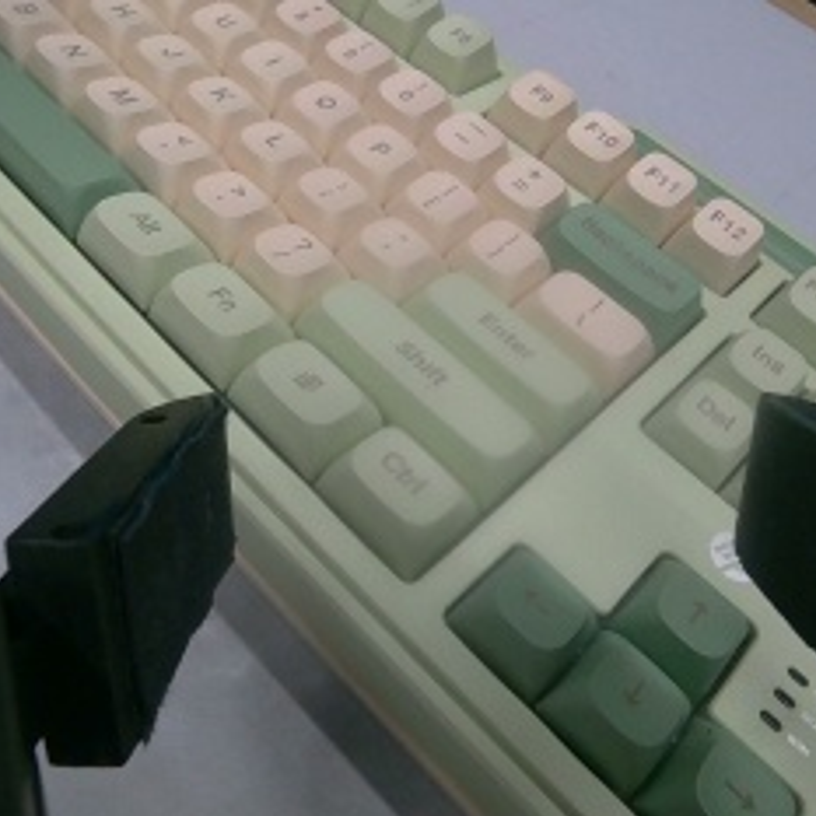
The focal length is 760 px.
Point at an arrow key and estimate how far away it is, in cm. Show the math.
Pixel: (614, 653)
Edges: (580, 750), (659, 671)
Apparent size = √((659 - 580)² + (750 - 671)²) = 112 px
Actual size ≈ 1.7 cm
Distance = focal length × actual size / apparent size = 760 × 1.7 / 112 = 11.5 cm
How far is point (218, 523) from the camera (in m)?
0.091
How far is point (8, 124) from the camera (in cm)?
15.2
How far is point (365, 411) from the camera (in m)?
0.131
